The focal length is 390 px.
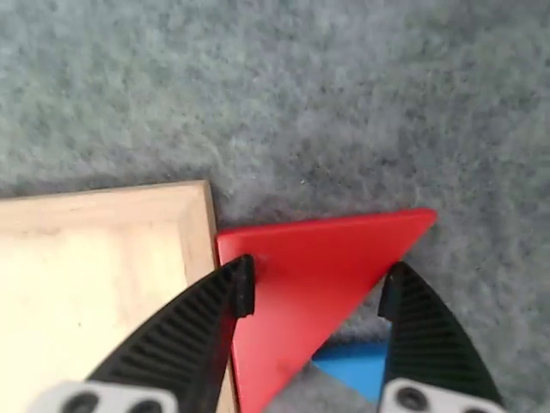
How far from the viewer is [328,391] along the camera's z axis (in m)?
0.138

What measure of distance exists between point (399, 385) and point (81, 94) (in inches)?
4.66

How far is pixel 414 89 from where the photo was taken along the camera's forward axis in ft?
0.388

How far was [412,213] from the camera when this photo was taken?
4.77 inches

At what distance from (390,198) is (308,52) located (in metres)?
0.052

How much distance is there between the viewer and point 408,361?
0.084 metres

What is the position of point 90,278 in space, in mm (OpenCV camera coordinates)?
(-64, 24, 129)

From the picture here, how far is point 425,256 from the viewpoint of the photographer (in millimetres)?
127

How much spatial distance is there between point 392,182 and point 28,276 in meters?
0.123

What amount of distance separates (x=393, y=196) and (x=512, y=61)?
53 millimetres

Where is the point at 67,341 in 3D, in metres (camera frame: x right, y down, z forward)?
(-0.075, 0.046, 0.134)

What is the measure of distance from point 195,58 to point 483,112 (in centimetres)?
8.9

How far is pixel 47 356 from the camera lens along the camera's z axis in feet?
0.444

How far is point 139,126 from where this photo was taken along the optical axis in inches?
4.79

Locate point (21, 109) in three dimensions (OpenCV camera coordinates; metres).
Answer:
(-0.082, -0.030, 0.121)

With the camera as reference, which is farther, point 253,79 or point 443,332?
point 253,79

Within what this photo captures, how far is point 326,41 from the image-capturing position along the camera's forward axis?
11.6cm

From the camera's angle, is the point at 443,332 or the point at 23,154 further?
the point at 23,154

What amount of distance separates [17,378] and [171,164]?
0.096 metres

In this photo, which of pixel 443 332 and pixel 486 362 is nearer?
pixel 443 332

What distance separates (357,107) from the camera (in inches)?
4.71
